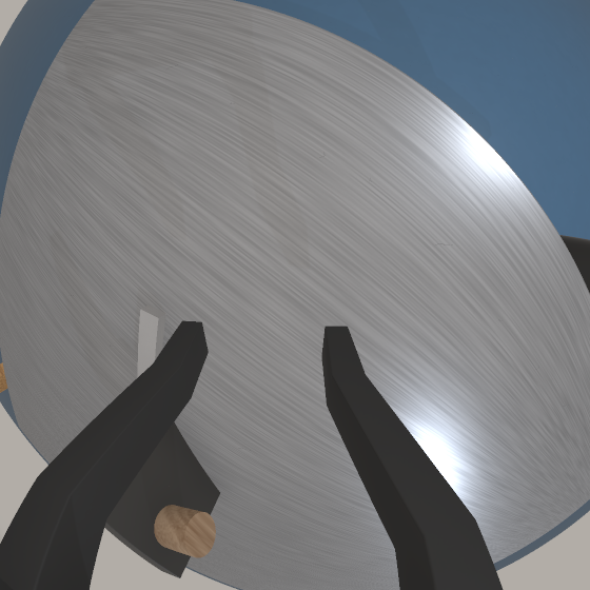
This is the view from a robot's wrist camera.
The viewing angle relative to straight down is 18 deg.
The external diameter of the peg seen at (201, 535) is 38 mm.
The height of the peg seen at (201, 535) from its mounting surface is 28 mm.
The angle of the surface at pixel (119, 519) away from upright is 0 deg.
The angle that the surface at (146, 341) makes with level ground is 0 deg.
